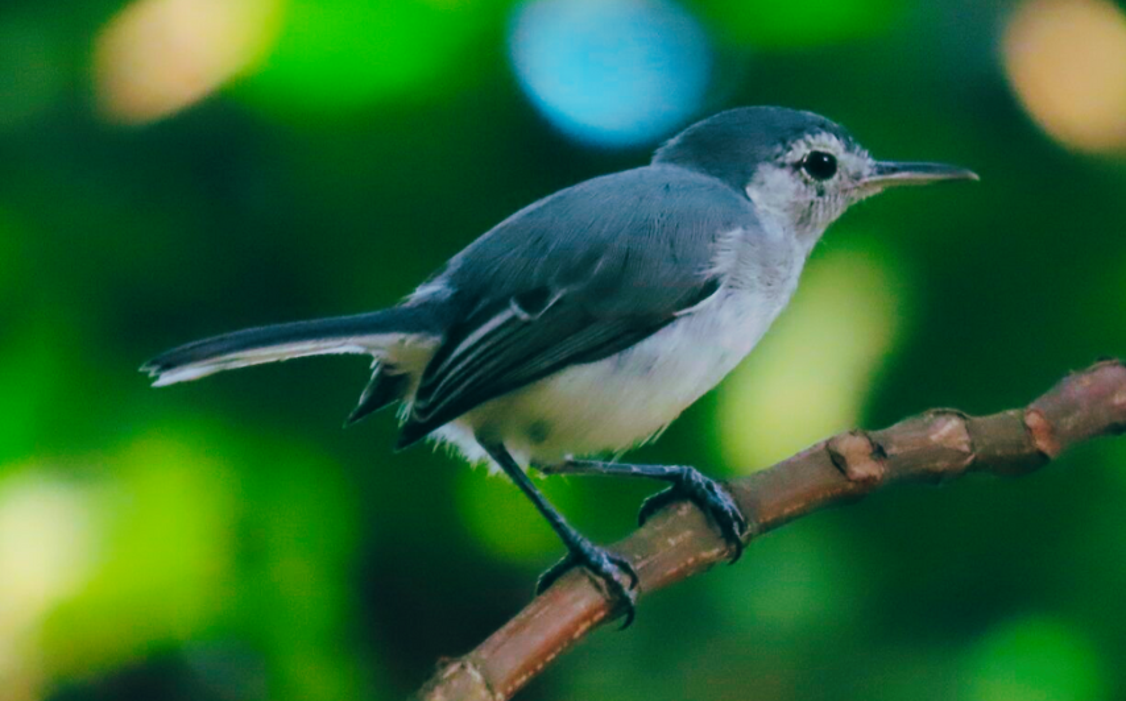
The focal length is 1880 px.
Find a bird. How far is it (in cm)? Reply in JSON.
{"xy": [596, 311], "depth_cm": 23.2}
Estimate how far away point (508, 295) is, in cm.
22.8
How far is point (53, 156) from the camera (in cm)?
26.9
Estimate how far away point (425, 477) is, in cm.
26.1
